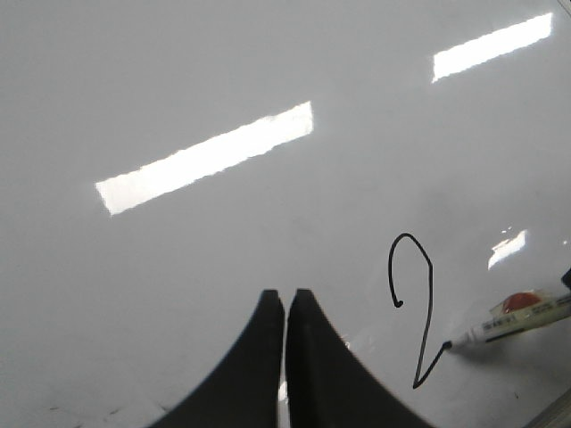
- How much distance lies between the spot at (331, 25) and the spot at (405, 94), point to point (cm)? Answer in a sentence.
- As the crow flies, the spot at (331, 25) to the spot at (405, 94) is 10 centimetres.
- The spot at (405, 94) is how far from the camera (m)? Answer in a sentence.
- The spot at (405, 94) appears at a camera distance of 0.44 metres.
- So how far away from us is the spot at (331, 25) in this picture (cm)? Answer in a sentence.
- The spot at (331, 25) is at a depth of 44 centimetres.
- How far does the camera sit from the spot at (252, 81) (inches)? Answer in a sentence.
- The distance between the lens and the spot at (252, 81) is 15 inches.
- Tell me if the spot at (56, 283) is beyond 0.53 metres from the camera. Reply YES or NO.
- NO
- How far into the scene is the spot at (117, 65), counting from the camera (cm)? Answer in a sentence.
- The camera is separated from the spot at (117, 65) by 36 centimetres.
